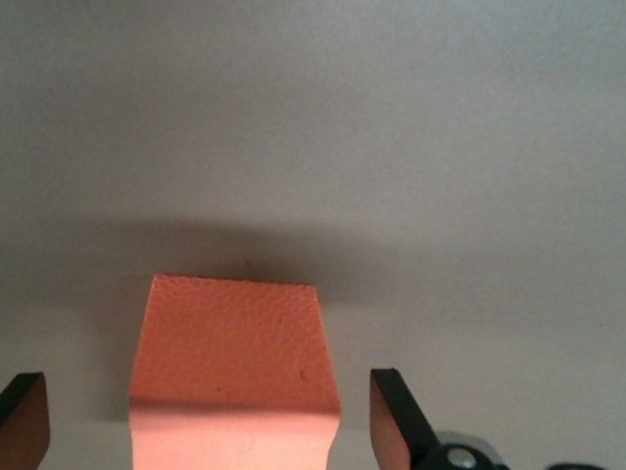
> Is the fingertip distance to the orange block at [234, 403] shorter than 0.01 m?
No.
